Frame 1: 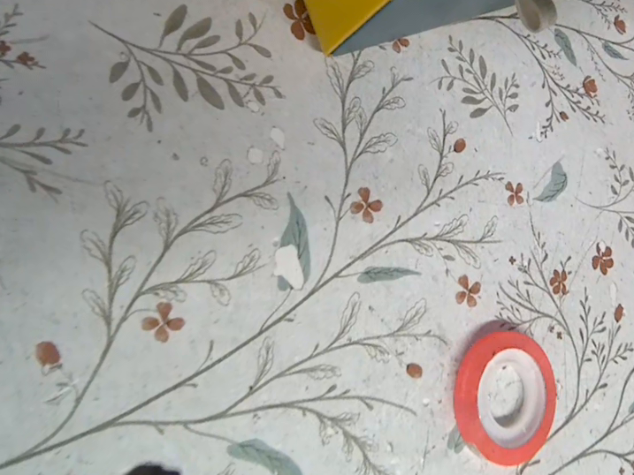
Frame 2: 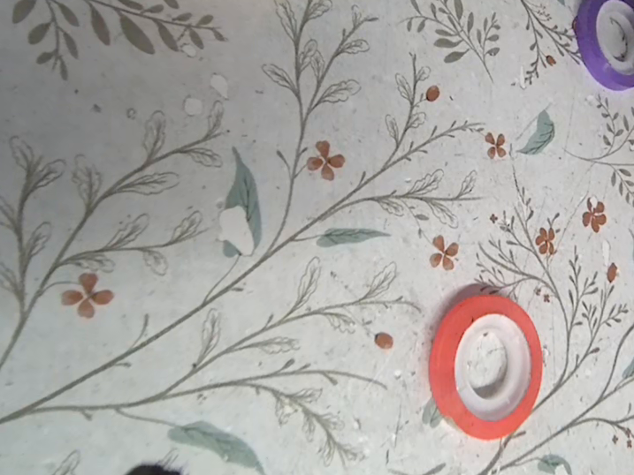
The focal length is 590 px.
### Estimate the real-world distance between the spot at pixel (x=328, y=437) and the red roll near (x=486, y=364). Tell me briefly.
7.1 centimetres or so.

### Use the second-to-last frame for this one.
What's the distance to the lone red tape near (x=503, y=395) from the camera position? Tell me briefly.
Close to 27.2 centimetres.

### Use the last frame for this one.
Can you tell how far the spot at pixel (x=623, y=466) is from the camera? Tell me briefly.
Around 27.5 centimetres.

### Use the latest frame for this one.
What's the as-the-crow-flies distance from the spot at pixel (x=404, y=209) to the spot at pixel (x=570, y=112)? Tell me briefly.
approx 10.4 centimetres

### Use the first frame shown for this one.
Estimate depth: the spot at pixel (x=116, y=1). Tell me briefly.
Around 22.8 centimetres.

